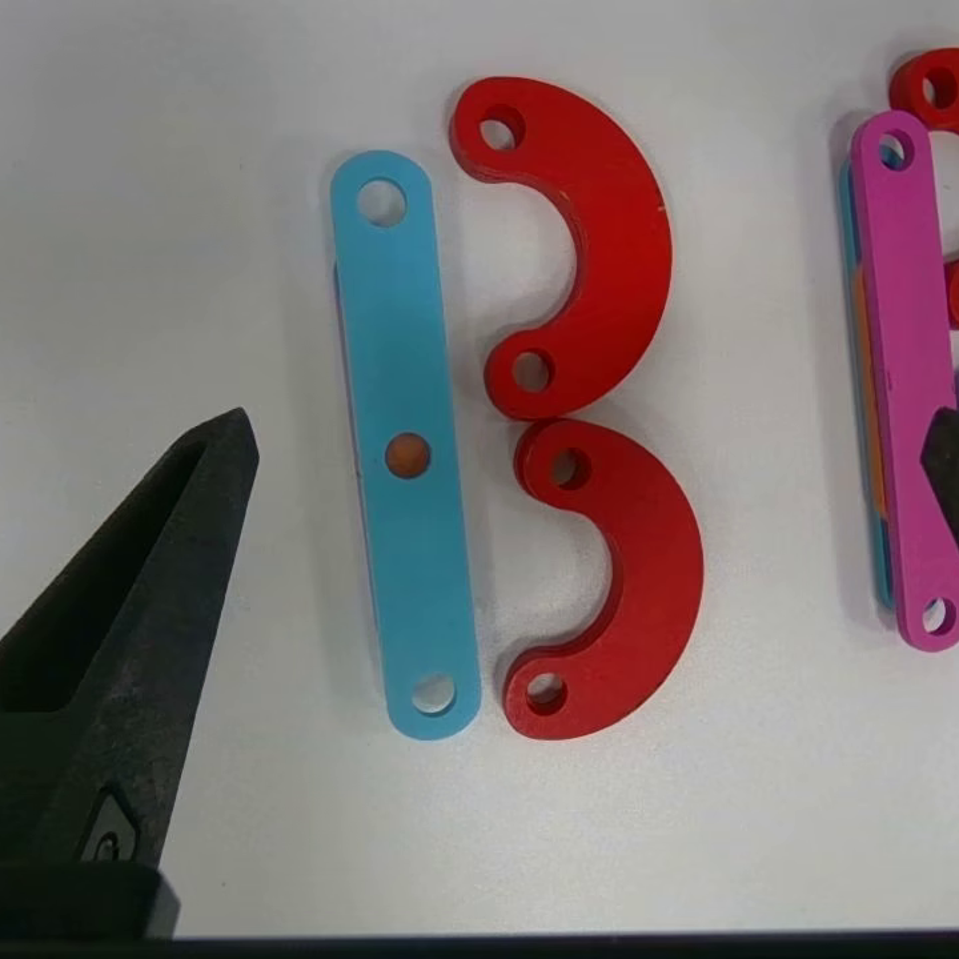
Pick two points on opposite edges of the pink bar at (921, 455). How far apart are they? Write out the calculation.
Physical size ~ 13.0 cm
Edges: (887, 111), (940, 648)
Apparent size = sqrt((940 - 887)**2 + (648 - 111)**2) = 540 px
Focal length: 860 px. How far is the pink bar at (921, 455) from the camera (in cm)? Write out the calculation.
Distance = focal length * physical size / apparent size = 860 * 13.0 / 540 = 20.7 cm
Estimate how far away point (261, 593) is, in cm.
18.0
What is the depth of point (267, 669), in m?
0.182
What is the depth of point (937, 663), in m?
0.227
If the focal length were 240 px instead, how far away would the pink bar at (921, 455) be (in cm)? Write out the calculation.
Distance = focal length * physical size / apparent size = 240 * 13.0 / 540 = 5.8 cm
